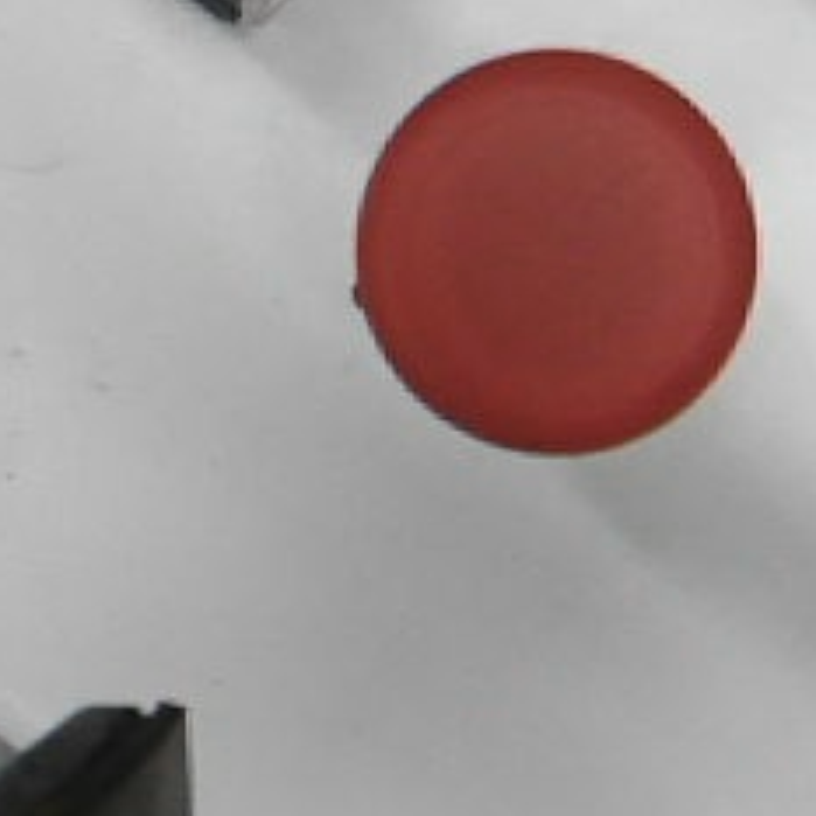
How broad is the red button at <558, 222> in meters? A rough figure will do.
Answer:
0.04 m
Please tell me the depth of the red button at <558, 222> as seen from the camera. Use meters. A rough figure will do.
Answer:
0.16 m
